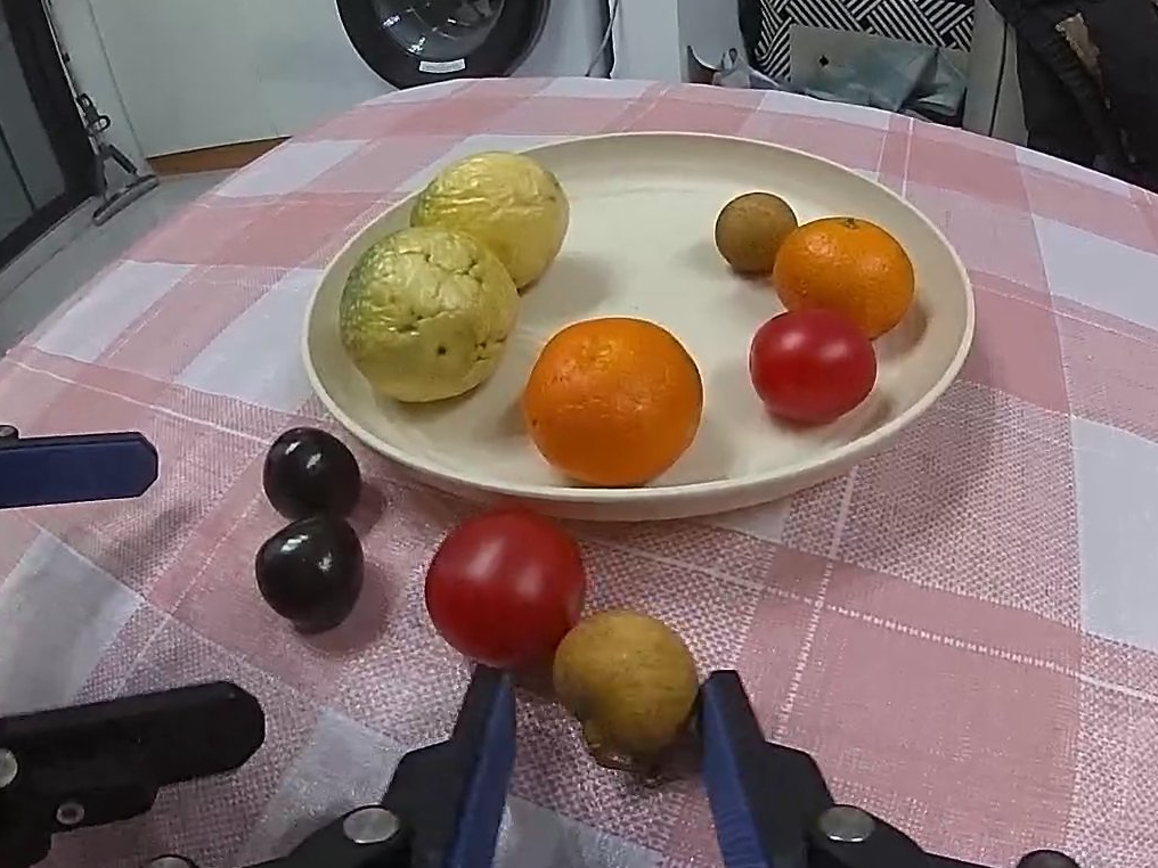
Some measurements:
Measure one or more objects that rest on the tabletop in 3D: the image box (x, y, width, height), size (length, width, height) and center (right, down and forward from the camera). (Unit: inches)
- black cherry tomato: [255, 514, 110, 119], [0.9, 0.7, 0.8], [-2.3, 1.3, 5.7] in

